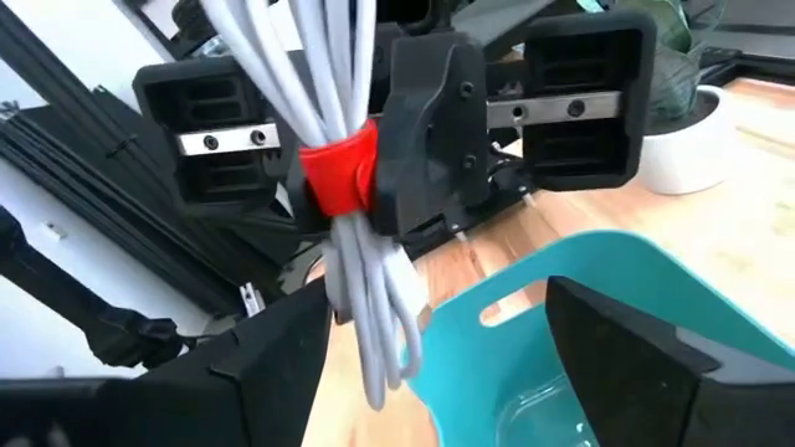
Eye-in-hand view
Pulling a blind down over this picture from the top, which disappears first: the potted plant near (686,154) or the green plant near (680,49)? -> the green plant
Which half, top or bottom, does the potted plant near (686,154) occupy after the frame is given a three-quarter turn clockwise? -> top
If a level laser beam moves downward across the image from its top, which of the potted plant near (686,154) or the green plant near (680,49) does it cross first? -> the green plant
